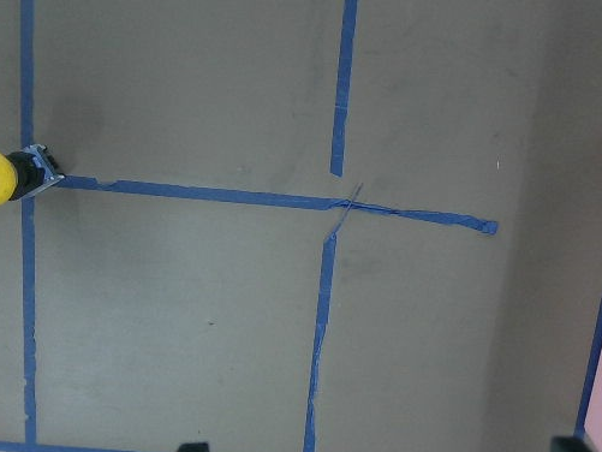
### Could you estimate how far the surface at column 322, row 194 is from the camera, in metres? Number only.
0.448

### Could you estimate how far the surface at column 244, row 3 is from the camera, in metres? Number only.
0.429

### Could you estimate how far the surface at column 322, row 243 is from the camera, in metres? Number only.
0.454

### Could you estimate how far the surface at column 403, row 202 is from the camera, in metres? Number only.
0.447

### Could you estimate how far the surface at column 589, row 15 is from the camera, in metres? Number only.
0.418

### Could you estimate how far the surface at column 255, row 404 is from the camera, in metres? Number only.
0.479

